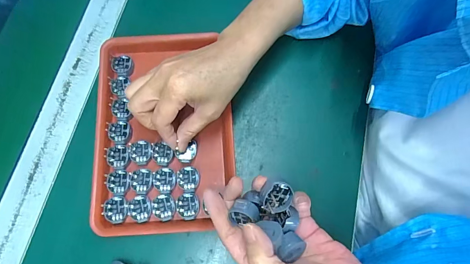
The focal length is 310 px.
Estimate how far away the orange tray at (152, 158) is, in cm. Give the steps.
Edges: (162, 35), (162, 233)
Real span ~ 23.4 cm
Apparent span = 233 - 35 = 198 px
Distance = focal length * real span / apparent span = 310 * 23.4 / 198 = 36.6 cm
